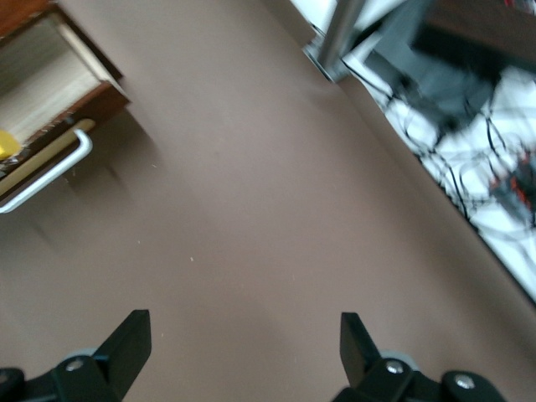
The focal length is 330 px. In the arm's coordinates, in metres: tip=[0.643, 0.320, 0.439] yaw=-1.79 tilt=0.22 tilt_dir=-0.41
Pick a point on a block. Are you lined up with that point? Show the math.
Block: at (7, 144)
Going straight down, the gripper lands at: (252, 258)
Gap right in the image ≈ -0.318 m
Gap up in the image ≈ 0.164 m
Image right, in the arm's axes = (cos(yaw), sin(yaw)) = (cos(-1.79), sin(-1.79)) = (-0.217, -0.976)
Image up, in the arm's axes = (-sin(yaw), cos(yaw)) = (0.976, -0.217)
Move = gap right · image right + gap up · image up = -0.318 · (-0.217, -0.976) + 0.164 · (0.976, -0.217) = (0.229, 0.275) m
Goal = tip + move = (0.643, 0.320) + (0.229, 0.275) = (0.872, 0.595) m
Distance to move = √(0.229² + 0.275²) = 0.358 m
Lined up (within 0.02 m)? 0.358 ≥ 0.02, so no
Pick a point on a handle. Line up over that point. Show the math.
Handle: at (45, 177)
Going straight down, the gripper lands at: (252, 258)
Gap right in the image ≈ -0.272 m
Gap up in the image ≈ 0.121 m
Image right, in the arm's axes = (cos(yaw), sin(yaw)) = (cos(-1.79), sin(-1.79)) = (-0.217, -0.976)
Image up, in the arm's axes = (-sin(yaw), cos(yaw)) = (0.976, -0.217)
Move = gap right · image right + gap up · image up = -0.272 · (-0.217, -0.976) + 0.121 · (0.976, -0.217) = (0.177, 0.239) m
Goal = tip + move = (0.643, 0.320) + (0.177, 0.239) = (0.820, 0.559) m
Distance to move = √(0.177² + 0.239²) = 0.297 m
Lined up before the move (within 0.02 m)? 0.297 ≥ 0.02, so no
